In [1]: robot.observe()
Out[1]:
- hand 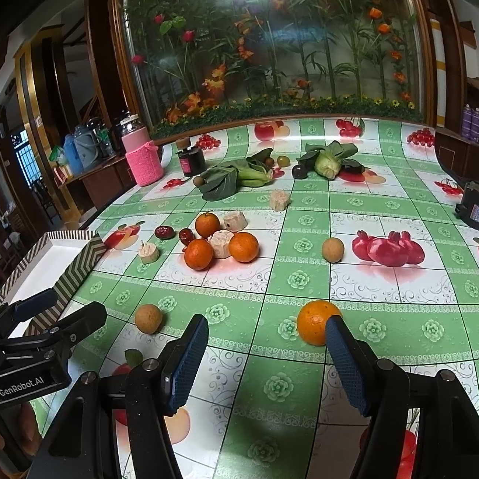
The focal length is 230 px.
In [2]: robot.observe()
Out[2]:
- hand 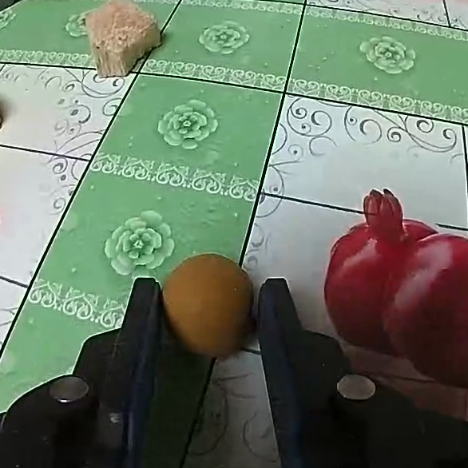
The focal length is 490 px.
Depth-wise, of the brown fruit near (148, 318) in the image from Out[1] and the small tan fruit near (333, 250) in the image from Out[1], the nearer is the brown fruit.
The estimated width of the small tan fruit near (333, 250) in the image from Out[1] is 0.023 m.
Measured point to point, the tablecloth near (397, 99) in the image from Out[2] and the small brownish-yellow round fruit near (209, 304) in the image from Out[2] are 0.109 m apart.
